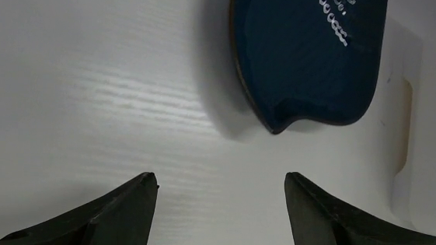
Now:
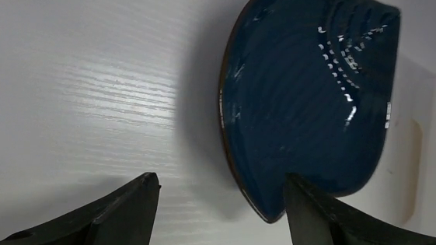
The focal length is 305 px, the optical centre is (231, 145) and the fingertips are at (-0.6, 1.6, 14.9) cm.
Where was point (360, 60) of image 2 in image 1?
[352, 12]
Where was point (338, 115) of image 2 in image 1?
[336, 55]
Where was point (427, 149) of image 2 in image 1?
[416, 102]
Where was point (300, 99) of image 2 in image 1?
[300, 38]
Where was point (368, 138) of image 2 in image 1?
[364, 76]
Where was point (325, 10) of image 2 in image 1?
out of view
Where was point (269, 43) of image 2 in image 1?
out of view
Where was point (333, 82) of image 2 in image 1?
[328, 29]
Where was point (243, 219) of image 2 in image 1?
[251, 138]
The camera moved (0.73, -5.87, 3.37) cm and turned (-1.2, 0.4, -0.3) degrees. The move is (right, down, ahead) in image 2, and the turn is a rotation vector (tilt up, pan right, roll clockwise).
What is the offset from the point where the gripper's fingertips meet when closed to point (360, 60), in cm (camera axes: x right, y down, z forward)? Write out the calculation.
In image 1: (352, 12)
Lens distortion: small
With the camera's turn undone = (352, 12) rotated by (1.2, -0.4, 0.3) degrees = (351, 5)
Disparity in y = 5 − 60 = -55 px
Pixels from centre = 5 − 145 = -140 px
Depth = (focal length × move down − pixels from centre × move ahead) ÷ disparity = (305 × (-5.87) − (-140) × 3.37) ÷ (-55) = (-1790.35 − (-471.8)) ÷ (-55) = -1318.55 ÷ (-55) = 24.0 cm
Right of the camera = (x − centre x) × depth ÷ focal length = (360 − 231) × 24.0 ÷ 305 = 10.2 cm
Down from the camera = (y − centre y) × depth ÷ focal length = (60 − 145) × 24.0 ÷ 305 = -6.7 cm
From the fingertips = (right, down, depth) − fingertips = (10.2, -6.7, 24.0) − (-0.6, 1.6, 14.9) = (10.8, -8.3, 9.1) cm
Between the fingers? no
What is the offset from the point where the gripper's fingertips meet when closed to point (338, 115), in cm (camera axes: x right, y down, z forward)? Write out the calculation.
In image 1: (336, 55)
Lens distortion: small
With the camera's turn undone = (336, 55) rotated by (1.2, -0.4, 0.3) degrees = (335, 49)
Disparity in y = 49 − 115 = -66 px
Pixels from centre = 49 − 145 = -96 px
Depth = (focal length × move down − pixels from centre × move ahead) ÷ disparity = (305 × (-5.87) − (-96) × 3.37) ÷ (-66) = (-1790.35 − (-323.52)) ÷ (-66) = -1466.83 ÷ (-66) = 22.2 cm
Right of the camera = (x − centre x) × depth ÷ focal length = (338 − 231) × 22.2 ÷ 305 = 7.8 cm
Down from the camera = (y − centre y) × depth ÷ focal length = (115 − 145) × 22.2 ÷ 305 = -2.2 cm
From the fingertips = (right, down, depth) − fingertips = (7.8, -2.2, 22.2) − (-0.6, 1.6, 14.9) = (8.4, -3.8, 7.3) cm
Between the fingers? no
